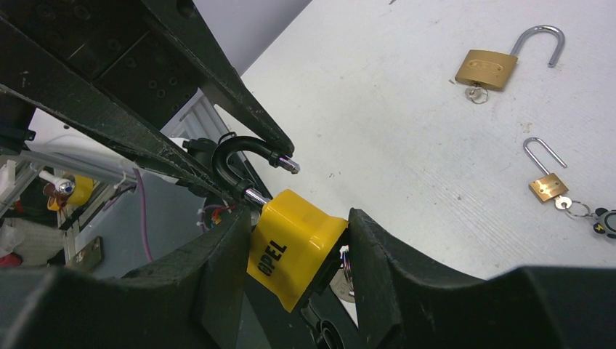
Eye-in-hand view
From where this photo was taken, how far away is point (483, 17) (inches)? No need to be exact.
19 inches, roughly.
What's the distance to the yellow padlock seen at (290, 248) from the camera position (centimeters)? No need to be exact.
I'd estimate 13 centimeters.
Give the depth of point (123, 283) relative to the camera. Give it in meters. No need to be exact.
Close to 0.04 meters.
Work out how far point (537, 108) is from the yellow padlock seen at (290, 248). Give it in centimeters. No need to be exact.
Roughly 44 centimeters in a straight line.
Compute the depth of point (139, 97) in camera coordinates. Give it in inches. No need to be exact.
7 inches from the camera.
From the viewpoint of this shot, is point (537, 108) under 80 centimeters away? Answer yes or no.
yes
